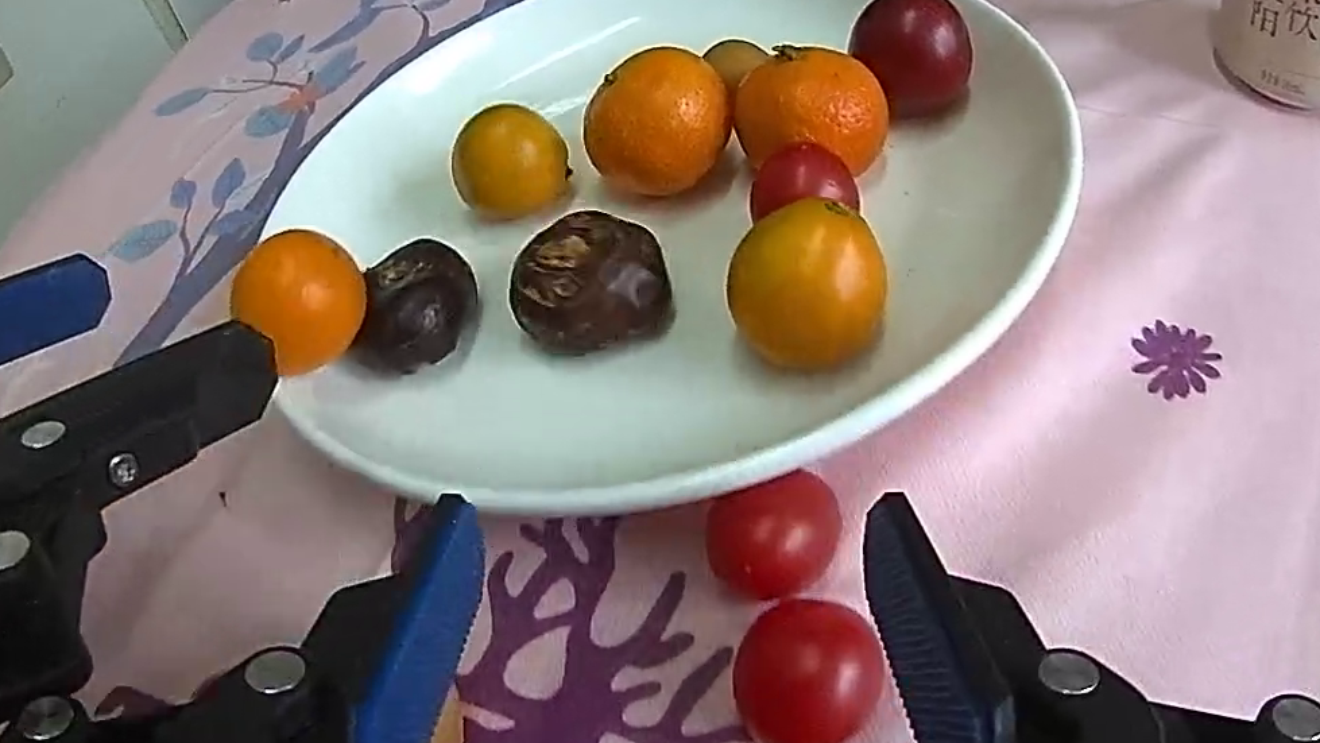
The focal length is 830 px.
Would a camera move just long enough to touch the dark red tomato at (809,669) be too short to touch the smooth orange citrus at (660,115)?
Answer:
yes
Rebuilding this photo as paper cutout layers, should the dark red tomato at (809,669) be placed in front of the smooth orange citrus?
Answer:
yes
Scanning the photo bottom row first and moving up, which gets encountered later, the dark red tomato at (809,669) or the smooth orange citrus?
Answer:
the smooth orange citrus
